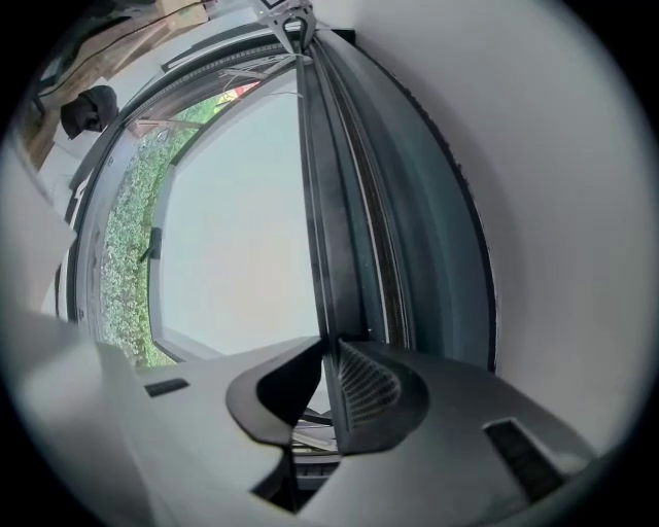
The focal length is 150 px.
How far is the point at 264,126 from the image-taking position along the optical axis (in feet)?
1.004

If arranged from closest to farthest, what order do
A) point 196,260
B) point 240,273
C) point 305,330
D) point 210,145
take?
point 305,330 → point 240,273 → point 196,260 → point 210,145

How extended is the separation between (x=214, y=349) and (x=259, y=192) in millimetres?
351

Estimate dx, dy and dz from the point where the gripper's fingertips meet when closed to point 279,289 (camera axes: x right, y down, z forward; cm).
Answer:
(-7.4, -0.6, 13.1)

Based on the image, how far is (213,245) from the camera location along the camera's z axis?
0.302m

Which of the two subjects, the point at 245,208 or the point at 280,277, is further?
the point at 245,208

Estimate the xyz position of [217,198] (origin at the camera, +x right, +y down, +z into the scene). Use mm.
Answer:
(-278, -153, 319)

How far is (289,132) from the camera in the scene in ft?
0.902

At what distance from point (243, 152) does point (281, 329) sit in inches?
16.23

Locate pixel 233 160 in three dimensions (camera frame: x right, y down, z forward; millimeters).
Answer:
(-252, -259, 322)

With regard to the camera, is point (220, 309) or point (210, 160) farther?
point (210, 160)

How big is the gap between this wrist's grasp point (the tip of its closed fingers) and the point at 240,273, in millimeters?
229

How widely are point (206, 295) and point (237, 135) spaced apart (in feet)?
1.462

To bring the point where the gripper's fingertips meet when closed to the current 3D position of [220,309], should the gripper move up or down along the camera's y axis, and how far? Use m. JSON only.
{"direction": "down", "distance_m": 0.048}

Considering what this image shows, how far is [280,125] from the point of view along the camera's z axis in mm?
288

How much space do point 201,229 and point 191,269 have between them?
0.109 metres

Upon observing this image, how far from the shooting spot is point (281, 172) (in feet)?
0.869

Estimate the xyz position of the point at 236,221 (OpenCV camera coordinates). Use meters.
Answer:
(-0.193, -0.078, 0.285)

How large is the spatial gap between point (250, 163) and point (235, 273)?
0.811ft

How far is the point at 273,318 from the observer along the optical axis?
9.24 inches

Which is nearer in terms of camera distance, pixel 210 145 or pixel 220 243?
pixel 220 243

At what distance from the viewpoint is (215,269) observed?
29.1 cm

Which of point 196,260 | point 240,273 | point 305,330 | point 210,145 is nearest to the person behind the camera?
point 305,330

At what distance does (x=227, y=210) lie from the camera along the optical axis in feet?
0.985

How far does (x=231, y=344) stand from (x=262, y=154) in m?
0.405

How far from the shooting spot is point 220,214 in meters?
0.306
